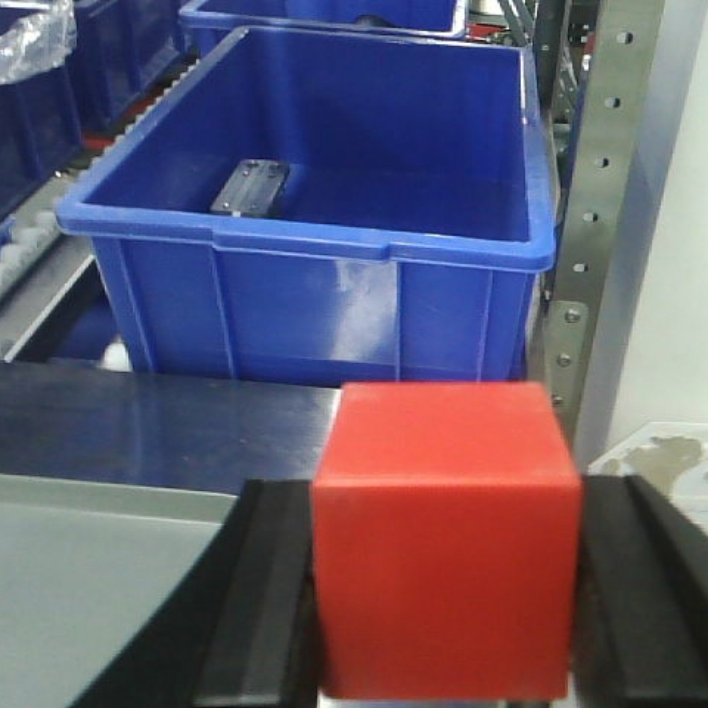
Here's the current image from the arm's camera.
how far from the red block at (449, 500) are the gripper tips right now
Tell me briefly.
About 0.031 m straight-line.

